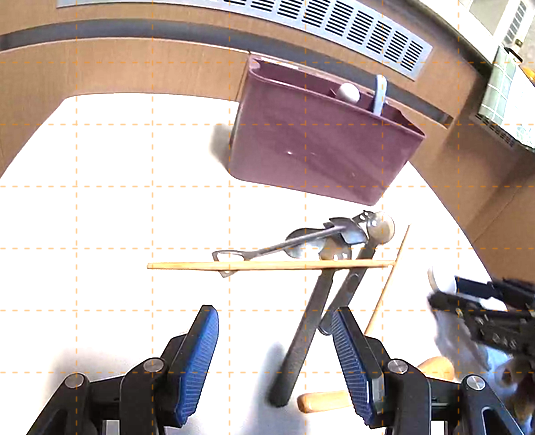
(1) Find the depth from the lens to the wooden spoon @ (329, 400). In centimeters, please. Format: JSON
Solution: {"result_cm": 13.7}
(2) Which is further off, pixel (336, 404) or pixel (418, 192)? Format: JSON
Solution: {"result": "pixel (418, 192)"}
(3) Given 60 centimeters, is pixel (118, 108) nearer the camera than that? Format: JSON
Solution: {"result": true}
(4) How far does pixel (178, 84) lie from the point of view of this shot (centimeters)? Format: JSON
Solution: {"result_cm": 36.6}
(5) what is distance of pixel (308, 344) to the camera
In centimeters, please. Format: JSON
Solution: {"result_cm": 16.5}
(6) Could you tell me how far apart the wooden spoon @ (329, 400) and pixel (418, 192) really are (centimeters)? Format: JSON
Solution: {"result_cm": 35.6}
